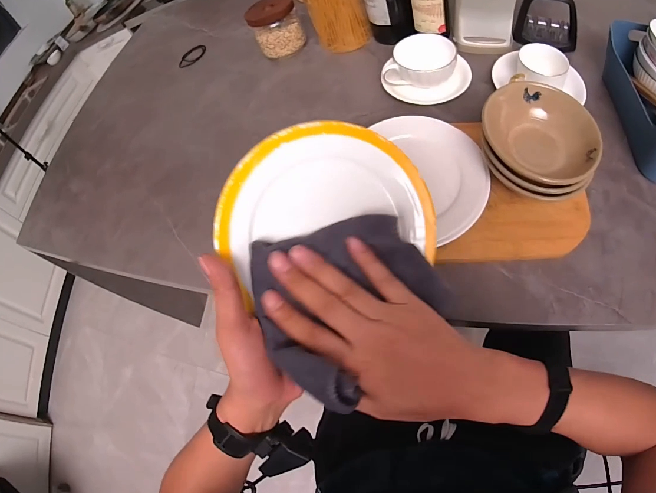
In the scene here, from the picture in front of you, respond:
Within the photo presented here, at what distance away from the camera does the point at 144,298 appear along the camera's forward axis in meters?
0.84

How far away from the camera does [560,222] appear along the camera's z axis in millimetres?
344

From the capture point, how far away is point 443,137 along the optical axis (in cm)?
38.3

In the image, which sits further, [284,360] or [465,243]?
[465,243]

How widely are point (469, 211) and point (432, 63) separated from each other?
21.7cm

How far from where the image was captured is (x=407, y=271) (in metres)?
0.29

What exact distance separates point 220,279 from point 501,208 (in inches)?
11.75

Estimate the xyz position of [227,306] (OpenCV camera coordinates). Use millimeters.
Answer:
(-71, 42, 248)

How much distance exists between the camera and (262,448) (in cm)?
29.5

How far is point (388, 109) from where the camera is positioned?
48.8 cm

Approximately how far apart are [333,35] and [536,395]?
592 mm

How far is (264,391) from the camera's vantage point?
265 mm

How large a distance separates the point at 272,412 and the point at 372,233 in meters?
0.17

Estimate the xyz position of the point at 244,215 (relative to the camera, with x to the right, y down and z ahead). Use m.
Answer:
(-0.064, -0.023, 0.273)

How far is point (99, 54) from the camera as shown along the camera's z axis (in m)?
1.70

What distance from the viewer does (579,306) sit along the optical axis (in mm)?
318

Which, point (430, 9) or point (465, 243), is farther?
point (430, 9)

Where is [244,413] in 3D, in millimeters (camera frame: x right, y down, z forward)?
(-69, 138, 272)

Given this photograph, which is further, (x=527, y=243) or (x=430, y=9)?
(x=430, y=9)

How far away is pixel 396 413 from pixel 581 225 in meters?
0.29

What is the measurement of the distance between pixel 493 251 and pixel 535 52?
0.955 feet
